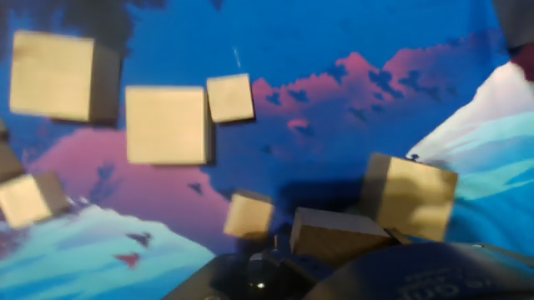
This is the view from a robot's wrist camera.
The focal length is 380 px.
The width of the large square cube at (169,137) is 2 in.
